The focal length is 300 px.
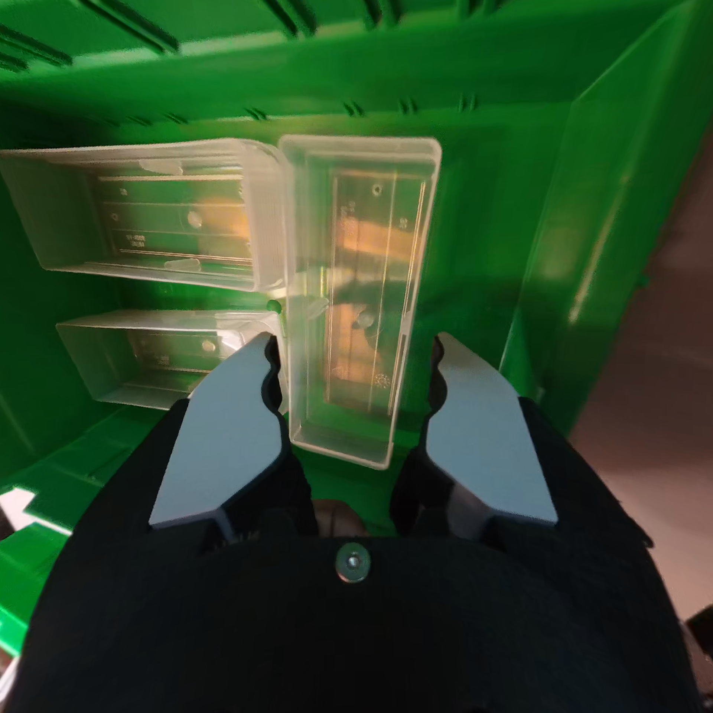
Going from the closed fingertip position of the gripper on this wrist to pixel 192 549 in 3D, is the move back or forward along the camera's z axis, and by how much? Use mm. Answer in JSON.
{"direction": "back", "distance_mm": 89}

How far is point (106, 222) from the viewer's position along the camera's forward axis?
7.26 inches

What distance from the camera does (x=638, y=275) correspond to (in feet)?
0.28

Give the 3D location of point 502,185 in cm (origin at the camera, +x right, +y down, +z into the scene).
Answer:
(6.1, -7.1, 12.4)

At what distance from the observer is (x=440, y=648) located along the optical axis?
0.04 metres

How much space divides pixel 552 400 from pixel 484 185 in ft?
0.30

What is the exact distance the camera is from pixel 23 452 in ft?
0.60

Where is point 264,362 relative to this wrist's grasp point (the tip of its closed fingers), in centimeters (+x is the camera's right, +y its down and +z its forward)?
(-3.1, 1.2, -3.9)

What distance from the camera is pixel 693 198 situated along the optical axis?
111mm

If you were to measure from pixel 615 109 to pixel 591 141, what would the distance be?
0.036 feet

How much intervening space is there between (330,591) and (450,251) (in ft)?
0.45

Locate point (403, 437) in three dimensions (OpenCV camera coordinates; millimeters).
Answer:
(30, 51, 188)

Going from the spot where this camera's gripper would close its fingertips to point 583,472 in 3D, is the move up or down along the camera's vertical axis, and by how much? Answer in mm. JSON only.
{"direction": "down", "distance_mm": 36}

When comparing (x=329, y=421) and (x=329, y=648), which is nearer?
(x=329, y=648)

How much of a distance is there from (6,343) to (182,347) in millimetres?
87

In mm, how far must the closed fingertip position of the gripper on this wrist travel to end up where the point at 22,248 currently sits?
194

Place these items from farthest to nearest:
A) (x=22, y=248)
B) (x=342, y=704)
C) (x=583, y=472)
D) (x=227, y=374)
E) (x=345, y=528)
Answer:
(x=22, y=248)
(x=345, y=528)
(x=227, y=374)
(x=583, y=472)
(x=342, y=704)

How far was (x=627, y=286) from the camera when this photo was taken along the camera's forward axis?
8.6 cm

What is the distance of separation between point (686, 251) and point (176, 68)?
0.658ft

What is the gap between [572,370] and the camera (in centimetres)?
10.2

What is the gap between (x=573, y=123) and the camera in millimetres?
108

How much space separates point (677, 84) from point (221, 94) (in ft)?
0.47

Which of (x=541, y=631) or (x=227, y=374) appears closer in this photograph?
(x=541, y=631)

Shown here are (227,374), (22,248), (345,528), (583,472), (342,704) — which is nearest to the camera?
(342,704)

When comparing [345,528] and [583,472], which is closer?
[583,472]

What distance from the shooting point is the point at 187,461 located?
7.1 cm

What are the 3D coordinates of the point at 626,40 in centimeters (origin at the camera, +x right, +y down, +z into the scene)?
(6.8, -8.0, 7.6)
